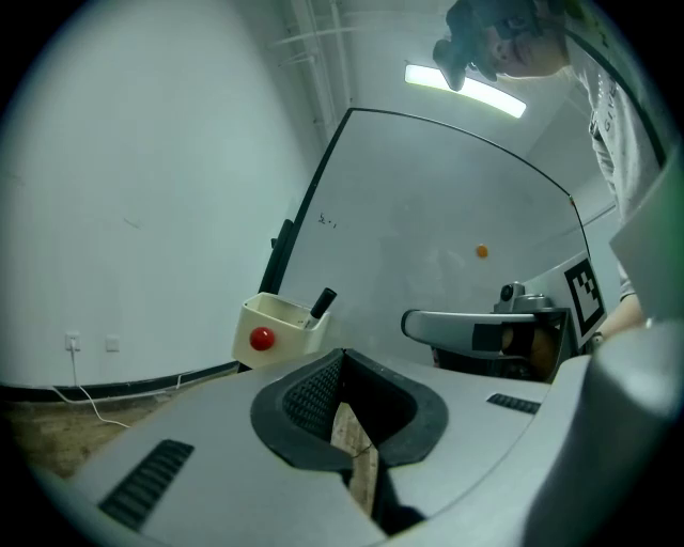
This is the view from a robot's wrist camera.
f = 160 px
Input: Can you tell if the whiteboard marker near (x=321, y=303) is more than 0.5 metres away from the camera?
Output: Nope
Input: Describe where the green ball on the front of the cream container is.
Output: The ball on the front of the cream container is red, not green, and it sits at the container's lower front.
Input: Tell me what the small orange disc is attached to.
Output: The whiteboard
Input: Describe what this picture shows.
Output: A fisheye view from a gripper with dark jaws shows a large whiteboard, a cream container holding a black-capped marker, a white wall with outlets, and a person leaning in at the upper right beside another device with a black-and-white square tag.
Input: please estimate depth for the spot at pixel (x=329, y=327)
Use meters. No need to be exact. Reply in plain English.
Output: 0.30 metres or so.
